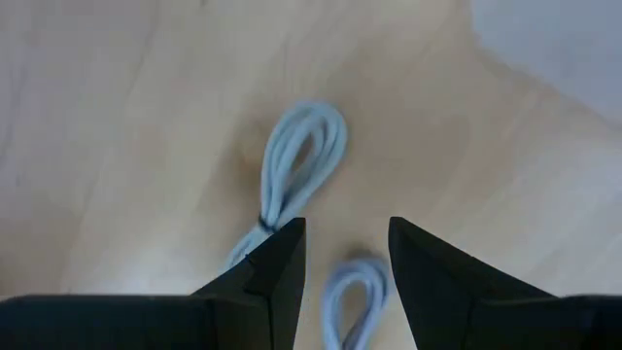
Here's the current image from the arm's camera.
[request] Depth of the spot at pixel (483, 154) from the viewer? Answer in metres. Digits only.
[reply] 0.122
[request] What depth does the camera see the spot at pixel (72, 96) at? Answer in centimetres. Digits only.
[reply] 13.6
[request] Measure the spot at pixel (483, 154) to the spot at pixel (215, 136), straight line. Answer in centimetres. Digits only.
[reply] 10.9
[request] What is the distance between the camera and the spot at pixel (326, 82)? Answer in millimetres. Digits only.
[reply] 121
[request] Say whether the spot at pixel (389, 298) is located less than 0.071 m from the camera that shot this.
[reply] No
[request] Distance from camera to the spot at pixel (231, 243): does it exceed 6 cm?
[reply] Yes
